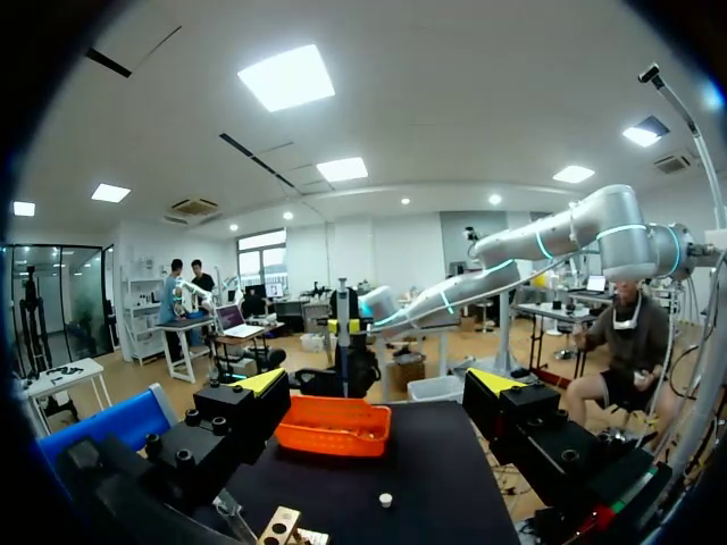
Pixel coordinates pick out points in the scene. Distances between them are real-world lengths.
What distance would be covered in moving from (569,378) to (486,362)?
1.01 m

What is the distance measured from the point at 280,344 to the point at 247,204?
2.62m

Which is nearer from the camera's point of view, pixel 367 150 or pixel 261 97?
pixel 261 97

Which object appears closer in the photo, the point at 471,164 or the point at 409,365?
the point at 409,365

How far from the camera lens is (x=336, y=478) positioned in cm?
37.9

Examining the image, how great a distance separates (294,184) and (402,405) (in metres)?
3.49

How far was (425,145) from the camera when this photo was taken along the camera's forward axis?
8.215 feet

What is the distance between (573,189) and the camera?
334.3 centimetres

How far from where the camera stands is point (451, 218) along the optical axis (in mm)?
5260

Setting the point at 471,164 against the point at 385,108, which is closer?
the point at 385,108

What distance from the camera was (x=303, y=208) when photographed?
4.24m

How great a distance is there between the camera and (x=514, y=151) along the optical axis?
2.42 metres

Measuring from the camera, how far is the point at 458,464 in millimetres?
388

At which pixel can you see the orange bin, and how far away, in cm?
(332,424), 59.1 cm

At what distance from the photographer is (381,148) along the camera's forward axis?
2.54 metres

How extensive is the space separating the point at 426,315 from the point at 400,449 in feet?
1.26

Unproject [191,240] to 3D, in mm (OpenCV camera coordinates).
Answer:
(-4129, -983, 4193)

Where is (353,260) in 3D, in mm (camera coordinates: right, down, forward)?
(-478, -515, 5308)
